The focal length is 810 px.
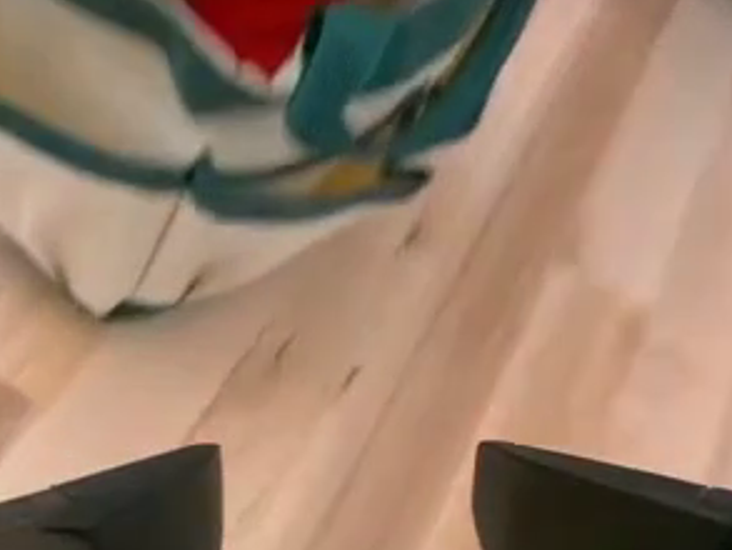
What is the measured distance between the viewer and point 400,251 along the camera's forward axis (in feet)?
1.121

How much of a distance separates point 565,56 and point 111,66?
31.2cm

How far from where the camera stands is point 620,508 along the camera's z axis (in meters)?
0.077

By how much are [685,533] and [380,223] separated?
28.3cm

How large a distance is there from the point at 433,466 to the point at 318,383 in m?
0.051

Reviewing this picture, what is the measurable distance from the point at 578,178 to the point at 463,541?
190mm

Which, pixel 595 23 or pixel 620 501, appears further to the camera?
pixel 595 23

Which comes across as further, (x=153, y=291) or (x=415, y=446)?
(x=415, y=446)

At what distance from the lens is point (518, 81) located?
0.421m

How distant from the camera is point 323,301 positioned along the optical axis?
0.317 metres

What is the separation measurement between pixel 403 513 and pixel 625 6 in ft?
1.096

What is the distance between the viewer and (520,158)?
392mm

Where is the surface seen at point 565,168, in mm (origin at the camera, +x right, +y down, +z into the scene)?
(92, -49, 397)

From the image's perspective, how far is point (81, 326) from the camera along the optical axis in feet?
0.922

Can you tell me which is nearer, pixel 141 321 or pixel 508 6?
pixel 508 6

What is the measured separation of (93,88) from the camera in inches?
7.36

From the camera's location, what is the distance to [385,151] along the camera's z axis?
223 mm

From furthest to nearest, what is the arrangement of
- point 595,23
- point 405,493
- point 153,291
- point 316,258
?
point 595,23 → point 316,258 → point 405,493 → point 153,291

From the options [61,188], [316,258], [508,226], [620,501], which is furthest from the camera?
[508,226]

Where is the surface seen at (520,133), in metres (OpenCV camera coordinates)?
(0.072, -0.066, 0.401)

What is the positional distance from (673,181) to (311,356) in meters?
0.215

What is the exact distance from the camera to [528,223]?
37.1cm

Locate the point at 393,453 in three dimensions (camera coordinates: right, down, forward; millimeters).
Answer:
(9, 65, 291)
